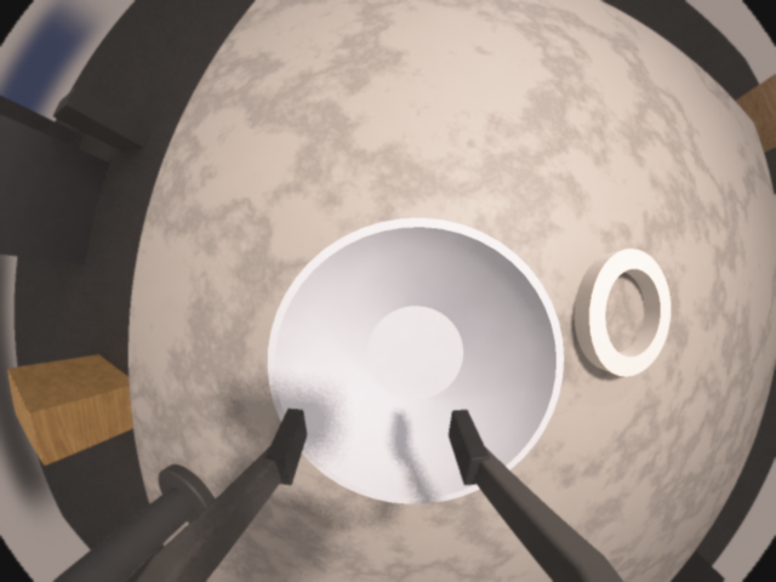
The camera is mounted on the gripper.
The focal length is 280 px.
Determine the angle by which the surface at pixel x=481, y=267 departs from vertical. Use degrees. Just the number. 29
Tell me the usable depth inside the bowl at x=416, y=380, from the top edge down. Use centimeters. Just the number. 6.9
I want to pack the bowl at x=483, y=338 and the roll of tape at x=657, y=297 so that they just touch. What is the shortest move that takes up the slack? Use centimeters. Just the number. 7.1
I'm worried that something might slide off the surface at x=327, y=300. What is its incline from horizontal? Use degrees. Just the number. 59
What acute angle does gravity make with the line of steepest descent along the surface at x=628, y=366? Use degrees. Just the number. 90
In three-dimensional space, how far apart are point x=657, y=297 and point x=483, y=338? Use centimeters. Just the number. 18.2
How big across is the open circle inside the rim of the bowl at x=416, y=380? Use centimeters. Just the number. 15.8
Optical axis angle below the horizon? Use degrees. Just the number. 85
